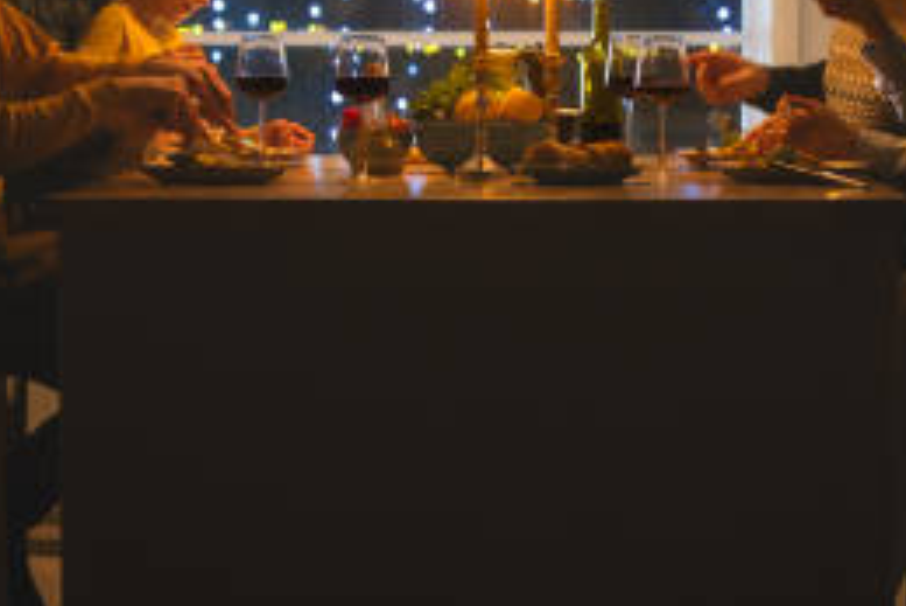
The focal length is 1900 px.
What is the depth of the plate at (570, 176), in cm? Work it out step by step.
Endpoints: (519, 174), (634, 174)
Actual size ≈ 16.5 cm
Apparent size = 634 - 519 = 115 px
Depth = focal length × actual size / apparent size = 1900 × 16.5 / 115 = 272.6 cm
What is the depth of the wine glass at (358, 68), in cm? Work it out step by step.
Endpoints: (362, 32), (362, 114)
Actual size ≈ 12.7 cm
Apparent size = 114 - 32 = 82 px
Depth = focal length × actual size / apparent size = 1900 × 12.7 / 82 = 294.3 cm
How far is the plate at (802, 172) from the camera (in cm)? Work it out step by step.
Endpoints: (719, 171), (865, 178)
Actual size ≈ 21.5 cm
Apparent size = √((865 - 719)² + (178 - 171)²) = 146 px
Depth = focal length × actual size / apparent size = 1900 × 21.5 / 146 = 279.8 cm
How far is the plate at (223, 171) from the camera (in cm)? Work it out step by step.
Endpoints: (145, 171), (281, 176)
Actual size ≈ 19.3 cm
Apparent size = √((281 - 145)² + (176 - 171)²) = 136 px
Depth = focal length × actual size / apparent size = 1900 × 19.3 / 136 = 269.6 cm
